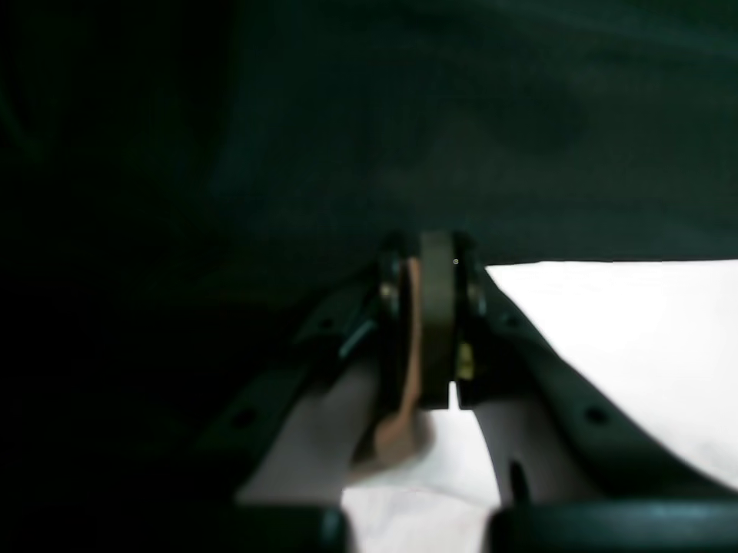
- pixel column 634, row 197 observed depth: 8 in.
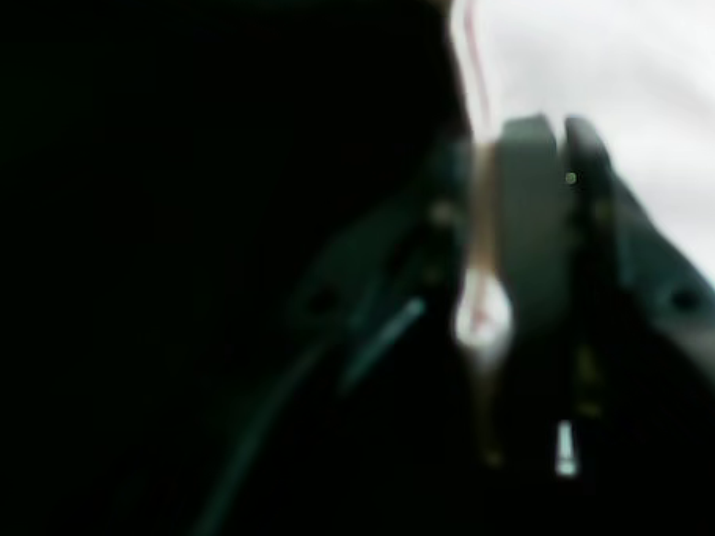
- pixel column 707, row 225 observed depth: 7 in.
